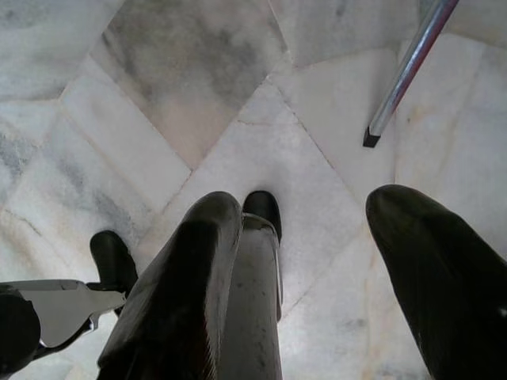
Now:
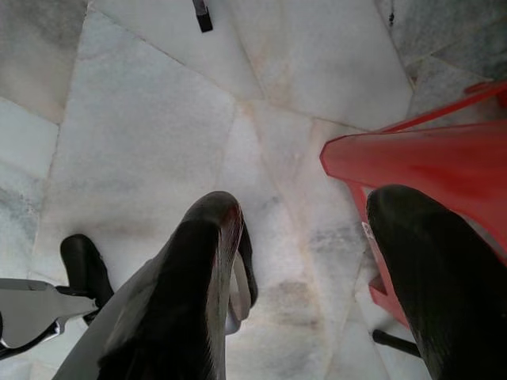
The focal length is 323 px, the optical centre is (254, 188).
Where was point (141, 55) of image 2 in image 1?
[296, 142]
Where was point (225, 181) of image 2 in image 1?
[322, 286]
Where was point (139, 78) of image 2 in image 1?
[285, 161]
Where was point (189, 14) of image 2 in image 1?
[358, 125]
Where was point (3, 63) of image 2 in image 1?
[166, 95]
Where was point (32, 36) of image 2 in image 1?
[204, 82]
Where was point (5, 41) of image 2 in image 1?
[177, 76]
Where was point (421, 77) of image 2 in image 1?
out of view
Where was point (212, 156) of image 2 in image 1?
[320, 259]
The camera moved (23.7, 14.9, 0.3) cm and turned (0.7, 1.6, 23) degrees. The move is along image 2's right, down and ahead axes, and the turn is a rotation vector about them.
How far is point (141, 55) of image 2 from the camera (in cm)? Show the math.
In image 1: (296, 142)
Lens distortion: small
With the camera's turn undone = (296, 142) rotated by (-0.7, -1.6, -23) degrees = (267, 135)
Shift in x = 267 - 141 = 126 px
Pixels from centre = 267 - 254 = 13 px
Depth = (focal length * move right - pixels from centre * move ahead) / shift = (323 * 23.7 - 13 * 0.3) / 126 = (7655.1 - 3.9) / 126 = 7651.2 / 126 = 60.7 cm
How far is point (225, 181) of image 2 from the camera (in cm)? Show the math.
In image 1: (322, 286)
Lens distortion: small
With the camera's turn undone = (322, 286) rotated by (-0.7, -1.6, -23) degrees = (347, 257)
Shift in x = 347 - 225 = 122 px
Pixels from centre = 347 - 254 = 93 px
Depth = (focal length * move right - pixels from centre * move ahead) / shift = (323 * 23.7 - 93 * 0.3) / 122 = (7655.1 - 27.9) / 122 = 7627.2 / 122 = 62.5 cm
